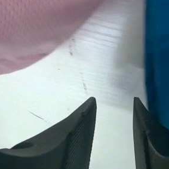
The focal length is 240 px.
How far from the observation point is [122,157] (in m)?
0.225

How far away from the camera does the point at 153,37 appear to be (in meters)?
0.134

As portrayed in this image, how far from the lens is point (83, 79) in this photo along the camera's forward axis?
0.599ft

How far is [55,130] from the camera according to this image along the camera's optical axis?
0.095m

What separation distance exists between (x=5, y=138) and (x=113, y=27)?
192 millimetres

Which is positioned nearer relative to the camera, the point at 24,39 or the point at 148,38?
the point at 24,39

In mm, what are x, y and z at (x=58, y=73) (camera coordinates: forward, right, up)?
(188, -20, 9)

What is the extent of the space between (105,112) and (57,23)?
0.118 metres

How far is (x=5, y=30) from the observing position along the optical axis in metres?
0.079

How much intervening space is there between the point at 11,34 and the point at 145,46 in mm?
90

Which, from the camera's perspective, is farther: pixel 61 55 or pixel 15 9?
pixel 61 55

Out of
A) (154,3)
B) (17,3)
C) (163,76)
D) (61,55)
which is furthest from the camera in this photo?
(61,55)

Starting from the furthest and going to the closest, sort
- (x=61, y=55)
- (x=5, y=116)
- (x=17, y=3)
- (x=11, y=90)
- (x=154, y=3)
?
(x=5, y=116) → (x=11, y=90) → (x=61, y=55) → (x=154, y=3) → (x=17, y=3)

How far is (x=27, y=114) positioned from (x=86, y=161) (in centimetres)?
12.8

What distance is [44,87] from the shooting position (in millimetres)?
203

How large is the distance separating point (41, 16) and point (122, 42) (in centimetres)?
7.8

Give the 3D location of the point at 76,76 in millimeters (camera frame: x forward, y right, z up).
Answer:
(183, -5, 7)

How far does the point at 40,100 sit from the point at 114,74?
79 millimetres

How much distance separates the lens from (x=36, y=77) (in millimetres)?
200

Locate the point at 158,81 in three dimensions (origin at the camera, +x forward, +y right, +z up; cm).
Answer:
(14.9, 4.9, 0.2)

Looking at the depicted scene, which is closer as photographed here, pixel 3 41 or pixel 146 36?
pixel 3 41

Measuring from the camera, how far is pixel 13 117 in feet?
0.805

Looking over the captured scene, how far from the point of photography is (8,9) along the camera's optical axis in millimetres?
74
